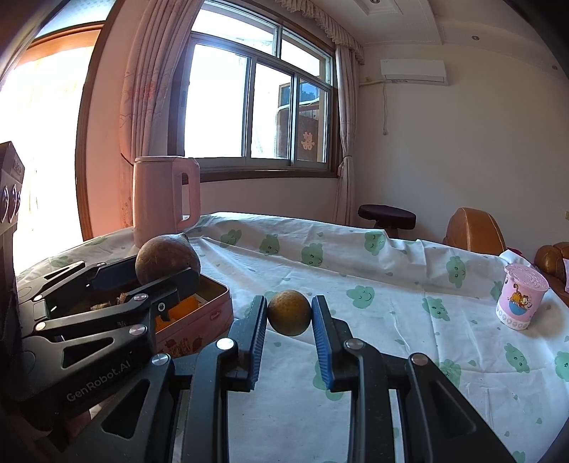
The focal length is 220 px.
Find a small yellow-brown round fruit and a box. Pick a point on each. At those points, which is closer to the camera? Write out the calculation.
Small yellow-brown round fruit: pixel (289, 312), depth ~ 11.1 cm
Box: pixel (210, 313), depth ~ 21.3 cm
Compare the depths: 11.1 < 21.3
Closer to the camera: small yellow-brown round fruit
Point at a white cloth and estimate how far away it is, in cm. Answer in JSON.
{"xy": [391, 303], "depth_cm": 29.3}
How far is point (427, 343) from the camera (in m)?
0.205
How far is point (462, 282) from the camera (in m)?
0.300
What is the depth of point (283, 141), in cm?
177.5
